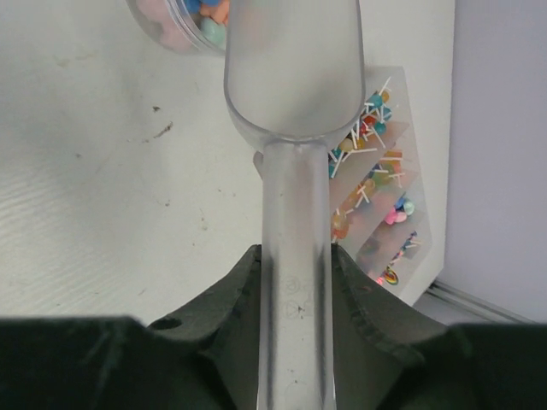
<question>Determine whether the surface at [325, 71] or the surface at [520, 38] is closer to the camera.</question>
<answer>The surface at [325, 71]</answer>
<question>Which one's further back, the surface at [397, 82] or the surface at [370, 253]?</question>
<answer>The surface at [370, 253]</answer>
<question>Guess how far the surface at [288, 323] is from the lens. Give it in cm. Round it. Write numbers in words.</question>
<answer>Twelve centimetres</answer>
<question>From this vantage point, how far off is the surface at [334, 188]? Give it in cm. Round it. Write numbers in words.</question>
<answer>Thirty-seven centimetres</answer>
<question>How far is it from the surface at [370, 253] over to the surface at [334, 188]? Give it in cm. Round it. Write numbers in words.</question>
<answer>Fifteen centimetres</answer>
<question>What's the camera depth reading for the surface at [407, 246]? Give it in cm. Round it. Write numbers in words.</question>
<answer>Fifty-three centimetres</answer>
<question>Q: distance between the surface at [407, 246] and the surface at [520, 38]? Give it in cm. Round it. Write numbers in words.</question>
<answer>Thirty-two centimetres</answer>
